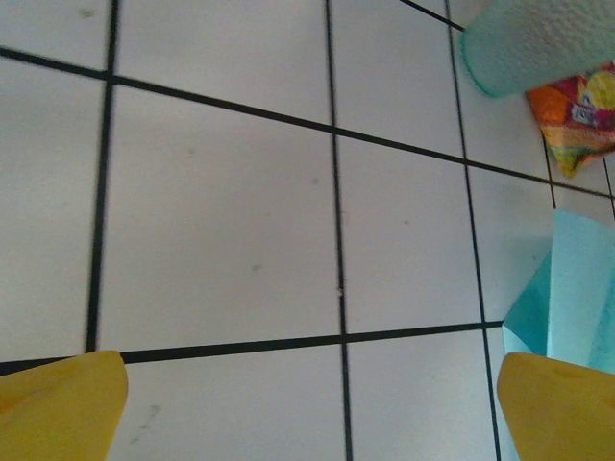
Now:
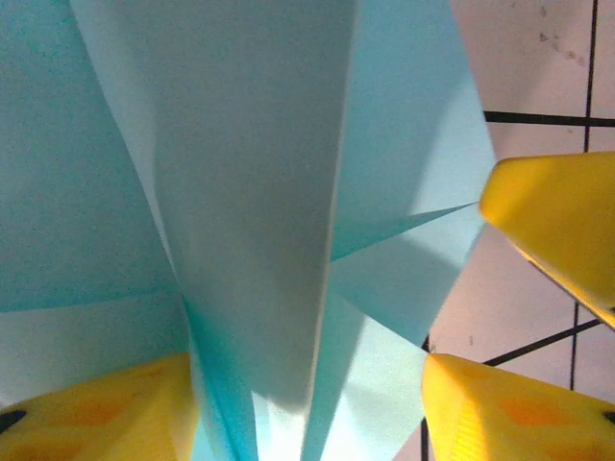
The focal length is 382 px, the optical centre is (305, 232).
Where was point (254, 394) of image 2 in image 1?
out of view
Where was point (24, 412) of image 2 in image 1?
on the gripper
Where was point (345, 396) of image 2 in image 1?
out of view
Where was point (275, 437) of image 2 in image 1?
out of view
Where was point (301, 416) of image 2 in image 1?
out of view
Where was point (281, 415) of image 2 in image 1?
out of view
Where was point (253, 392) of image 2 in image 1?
out of view
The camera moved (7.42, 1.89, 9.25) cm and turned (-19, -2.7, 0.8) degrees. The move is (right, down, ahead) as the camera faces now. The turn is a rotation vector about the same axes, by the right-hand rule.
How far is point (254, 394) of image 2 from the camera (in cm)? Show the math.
Match in image 1: out of view, so can't triangulate
Estimated depth ~ 9.3 cm
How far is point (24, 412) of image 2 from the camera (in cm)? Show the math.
Match in image 1: it moves with the camera, so can't triangulate
Estimated depth ~ 6.4 cm
